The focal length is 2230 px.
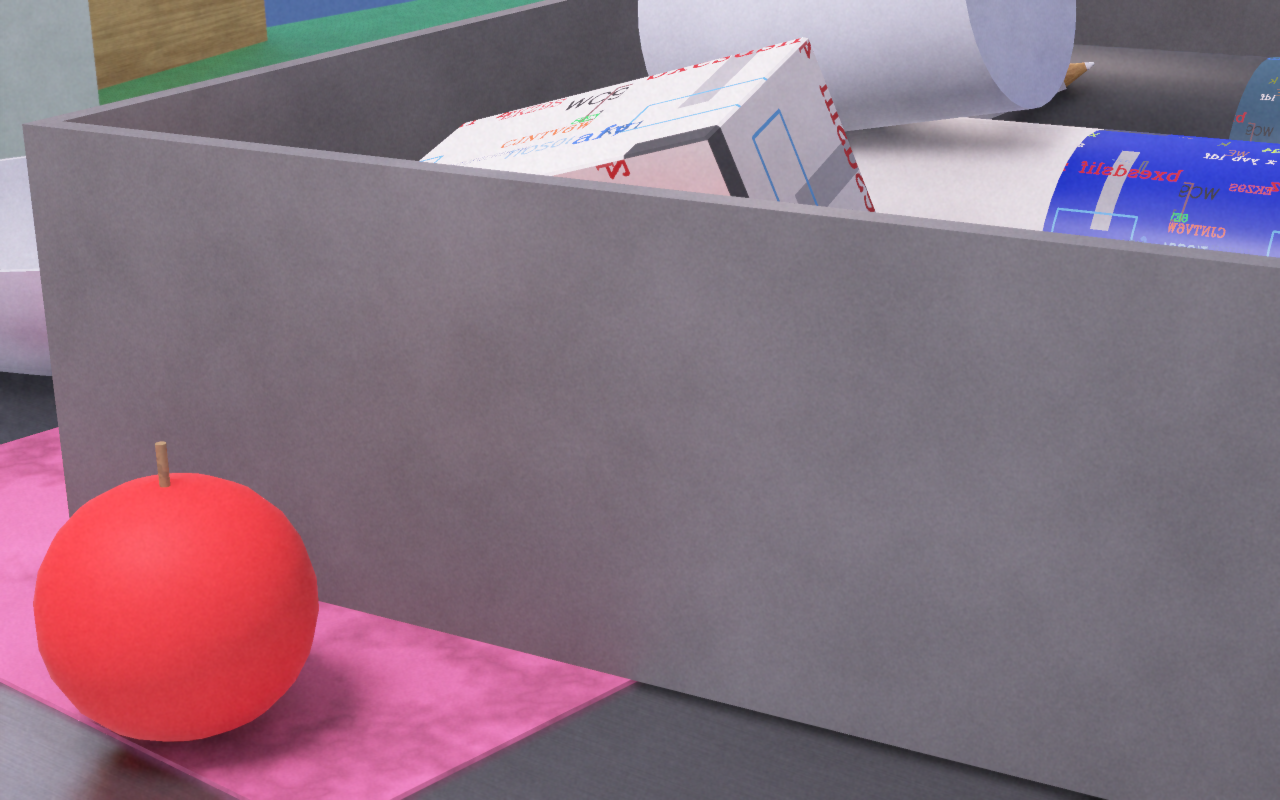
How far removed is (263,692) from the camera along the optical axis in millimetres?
500

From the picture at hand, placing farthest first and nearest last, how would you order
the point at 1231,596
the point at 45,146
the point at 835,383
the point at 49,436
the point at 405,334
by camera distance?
the point at 49,436 > the point at 45,146 > the point at 405,334 > the point at 835,383 > the point at 1231,596

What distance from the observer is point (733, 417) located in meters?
0.499

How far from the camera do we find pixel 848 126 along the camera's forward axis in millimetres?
695

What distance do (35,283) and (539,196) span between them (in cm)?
27.5

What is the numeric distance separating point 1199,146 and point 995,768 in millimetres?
251

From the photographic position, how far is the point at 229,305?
22.70 inches

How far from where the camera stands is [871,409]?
479mm

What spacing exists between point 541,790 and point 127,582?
3.96 inches

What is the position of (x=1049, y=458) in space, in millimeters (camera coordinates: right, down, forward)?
(84, 12, 458)

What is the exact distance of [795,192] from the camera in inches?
22.97

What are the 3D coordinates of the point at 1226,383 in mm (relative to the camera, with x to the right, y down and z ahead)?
(114, -3, 433)

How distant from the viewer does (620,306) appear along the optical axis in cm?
50.8

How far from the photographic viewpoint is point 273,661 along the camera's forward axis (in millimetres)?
497

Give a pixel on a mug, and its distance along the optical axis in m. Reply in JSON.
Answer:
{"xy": [884, 50], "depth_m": 0.656}

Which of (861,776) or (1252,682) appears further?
(861,776)

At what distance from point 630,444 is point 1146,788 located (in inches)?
5.46

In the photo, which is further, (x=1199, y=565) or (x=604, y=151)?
(x=604, y=151)
